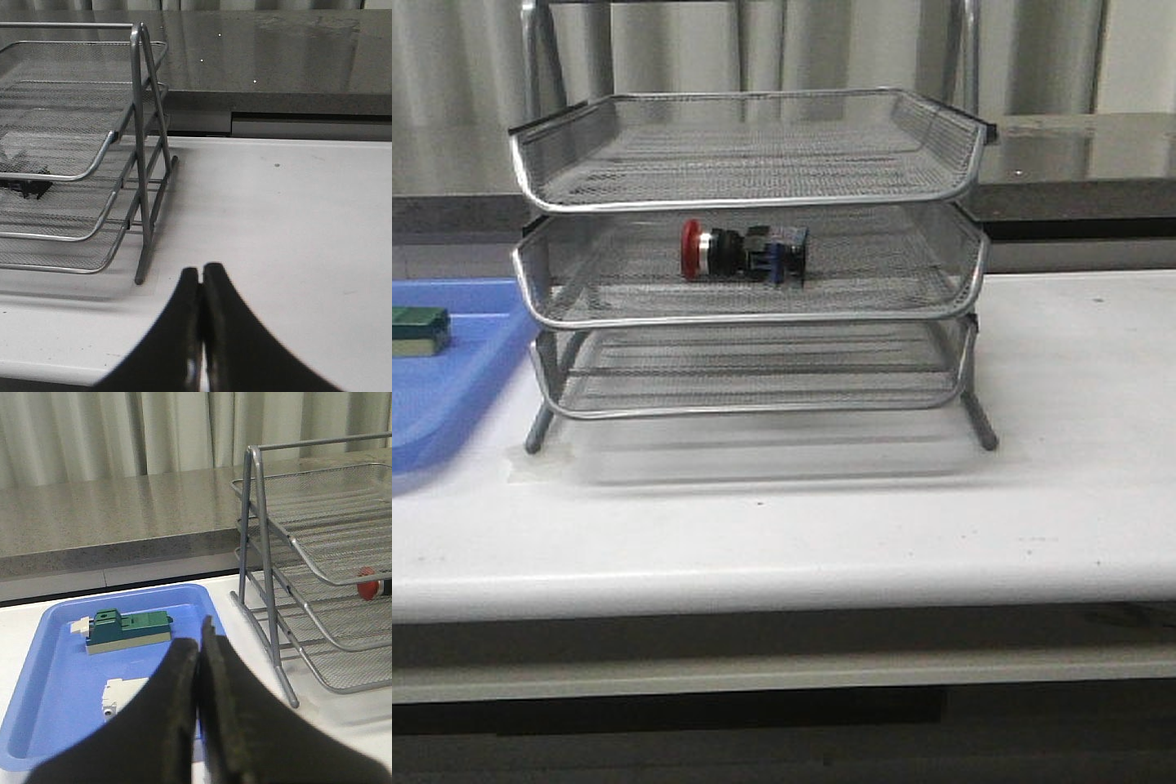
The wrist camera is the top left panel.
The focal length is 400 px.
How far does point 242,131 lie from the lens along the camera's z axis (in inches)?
29.57

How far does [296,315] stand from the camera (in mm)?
444

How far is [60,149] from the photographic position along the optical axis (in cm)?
43.6

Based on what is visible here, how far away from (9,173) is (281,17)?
920 millimetres

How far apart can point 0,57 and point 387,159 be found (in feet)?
2.086

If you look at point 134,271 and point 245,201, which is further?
point 245,201

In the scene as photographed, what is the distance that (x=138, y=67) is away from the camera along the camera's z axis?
17.48 inches

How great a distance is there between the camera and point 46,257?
0.517 meters

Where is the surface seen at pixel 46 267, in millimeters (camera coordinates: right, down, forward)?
(-165, 80, 450)

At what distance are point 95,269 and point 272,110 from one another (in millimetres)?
431

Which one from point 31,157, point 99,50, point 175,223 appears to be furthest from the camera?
point 99,50

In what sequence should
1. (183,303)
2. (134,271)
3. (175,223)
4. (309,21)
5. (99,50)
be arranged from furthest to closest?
(309,21), (99,50), (175,223), (134,271), (183,303)

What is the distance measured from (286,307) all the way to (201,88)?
42.4 centimetres

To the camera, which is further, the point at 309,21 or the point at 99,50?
the point at 309,21

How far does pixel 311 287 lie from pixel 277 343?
0.425 metres

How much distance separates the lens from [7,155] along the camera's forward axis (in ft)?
1.435

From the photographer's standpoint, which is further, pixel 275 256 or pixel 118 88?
pixel 118 88

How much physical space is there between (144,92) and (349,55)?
53.1 centimetres

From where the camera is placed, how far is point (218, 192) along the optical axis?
2.054 feet

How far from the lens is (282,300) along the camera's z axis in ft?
1.508

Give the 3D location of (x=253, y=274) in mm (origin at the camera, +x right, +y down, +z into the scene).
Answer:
(70, 96, 492)

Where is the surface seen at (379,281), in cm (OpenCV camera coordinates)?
(21.7, 10.0, 47.8)

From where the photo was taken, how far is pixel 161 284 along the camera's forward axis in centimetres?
48.4
